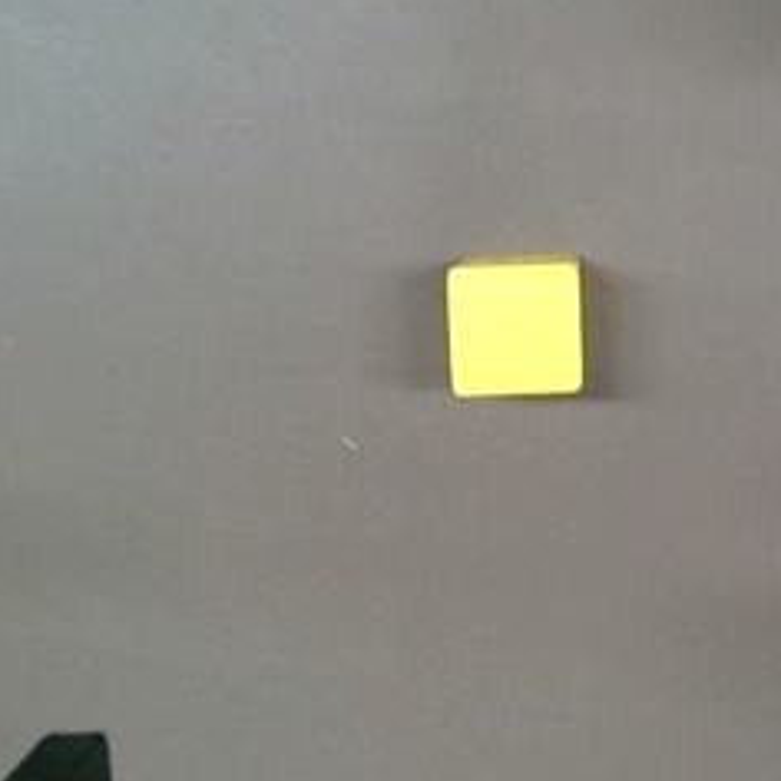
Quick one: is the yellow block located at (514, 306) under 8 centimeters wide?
Yes.
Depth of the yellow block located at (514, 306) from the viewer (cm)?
48.4 centimeters.
